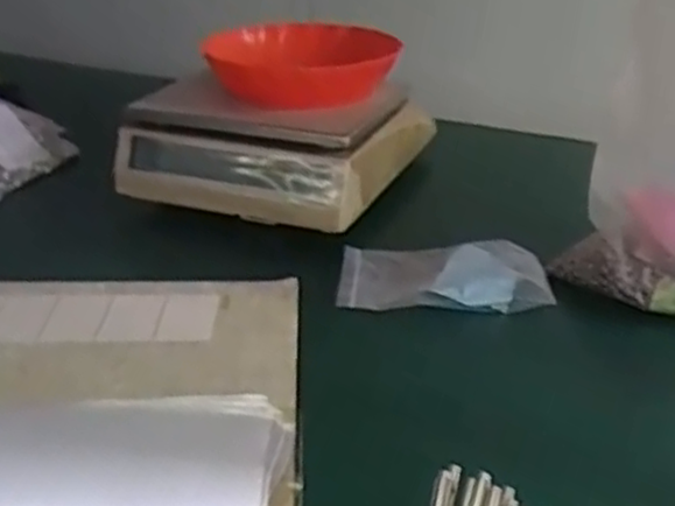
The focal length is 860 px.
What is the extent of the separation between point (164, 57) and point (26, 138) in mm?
895

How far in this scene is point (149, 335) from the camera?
67.3 cm

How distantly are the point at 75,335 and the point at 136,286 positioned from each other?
91 millimetres

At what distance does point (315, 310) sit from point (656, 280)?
28.0 cm

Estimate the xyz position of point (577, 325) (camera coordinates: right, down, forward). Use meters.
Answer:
(0.200, 0.061, 0.721)

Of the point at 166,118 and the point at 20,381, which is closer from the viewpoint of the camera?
the point at 20,381

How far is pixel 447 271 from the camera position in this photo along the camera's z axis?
0.77 m

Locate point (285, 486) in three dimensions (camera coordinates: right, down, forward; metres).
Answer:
(-0.032, 0.141, 0.519)

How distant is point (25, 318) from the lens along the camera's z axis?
2.217ft

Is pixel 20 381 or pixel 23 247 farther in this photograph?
pixel 23 247

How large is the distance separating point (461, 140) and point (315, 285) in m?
0.37

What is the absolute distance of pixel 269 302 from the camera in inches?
28.48

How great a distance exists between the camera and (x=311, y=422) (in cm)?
58.1

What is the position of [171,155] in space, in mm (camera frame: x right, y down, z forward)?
(-167, -98, 866)

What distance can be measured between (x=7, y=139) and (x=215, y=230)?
0.875ft

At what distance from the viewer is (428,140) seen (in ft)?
3.33

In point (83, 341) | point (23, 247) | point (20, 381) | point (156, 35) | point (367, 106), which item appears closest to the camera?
point (20, 381)

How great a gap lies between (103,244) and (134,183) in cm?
22.0

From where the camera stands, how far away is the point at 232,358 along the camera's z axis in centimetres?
64.4

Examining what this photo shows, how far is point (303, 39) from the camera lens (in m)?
0.96

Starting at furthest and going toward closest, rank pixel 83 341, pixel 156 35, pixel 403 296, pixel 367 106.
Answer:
pixel 156 35 → pixel 367 106 → pixel 403 296 → pixel 83 341

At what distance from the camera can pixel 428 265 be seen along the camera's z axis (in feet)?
2.58

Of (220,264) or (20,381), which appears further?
(220,264)
